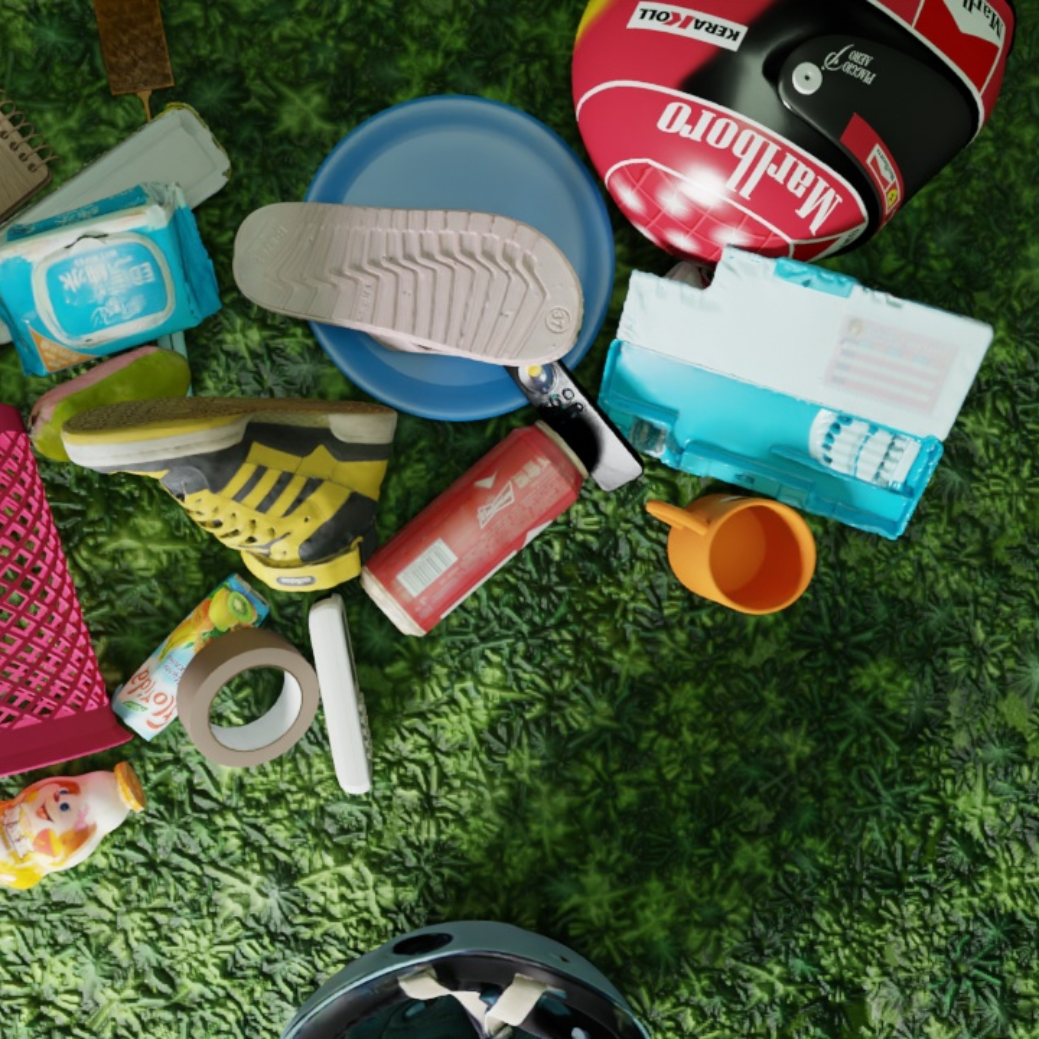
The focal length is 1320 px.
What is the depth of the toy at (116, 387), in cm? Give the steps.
Opposite edges: (31, 440), (183, 355)
Real size across the line of sight ~ 11.5 cm
Size in the image = sqrt((183 - 31)**2 + (440 - 355)**2) = 174 px
Depth = focal length * real size / size in the image = 1320 * 11.5 / 174 = 87.2 cm
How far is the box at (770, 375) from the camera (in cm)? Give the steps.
Opposite edges: (617, 324), (947, 434)
Real size across the line of sight ~ 22.9 cm
Size in the image = sqrt((947 - 617)**2 + (434 - 324)**2) = 348 px
Depth = focal length * real size / size in the image = 1320 * 22.9 / 348 = 86.9 cm
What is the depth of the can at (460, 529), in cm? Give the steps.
Opposite edges: (382, 611), (568, 445)
Real size across the line of sight ~ 17.4 cm
Size in the image = sqrt((568 - 382)**2 + (611 - 445)**2) = 249 px
Depth = focal length * real size / size in the image = 1320 * 17.4 / 249 = 92.2 cm
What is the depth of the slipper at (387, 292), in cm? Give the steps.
Opposite edges: (234, 237), (584, 308)
Real size across the line of sight ~ 23.9 cm
Size in the image = sqrt((584 - 234)**2 + (308 - 237)**2) = 357 px
Depth = focal length * real size / size in the image = 1320 * 23.9 / 357 = 88.4 cm
